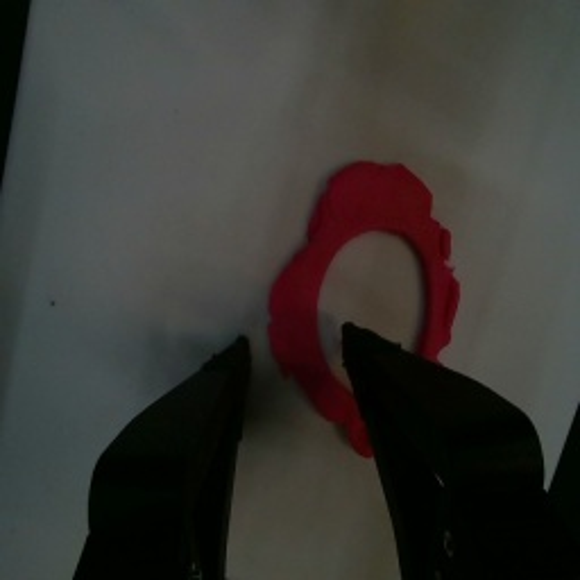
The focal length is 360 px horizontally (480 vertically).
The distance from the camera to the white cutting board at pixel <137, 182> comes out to 0.128 m.
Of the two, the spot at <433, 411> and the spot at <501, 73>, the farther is the spot at <501, 73>.
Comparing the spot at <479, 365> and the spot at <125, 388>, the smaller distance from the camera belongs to the spot at <125, 388>.
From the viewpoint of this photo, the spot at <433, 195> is 0.148 m away.
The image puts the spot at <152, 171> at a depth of 0.129 m.
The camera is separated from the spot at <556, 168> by 0.161 m.
